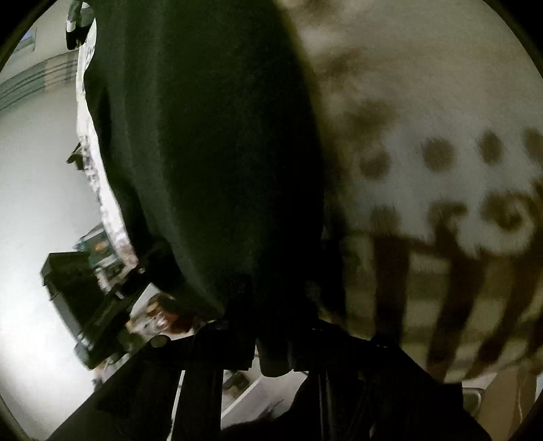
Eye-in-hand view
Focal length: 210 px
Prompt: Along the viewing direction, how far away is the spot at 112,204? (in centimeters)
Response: Close to 20.9 centimeters.

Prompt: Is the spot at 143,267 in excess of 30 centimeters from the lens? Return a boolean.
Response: False

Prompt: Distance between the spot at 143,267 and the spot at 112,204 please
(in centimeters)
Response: They're about 10.7 centimeters apart.

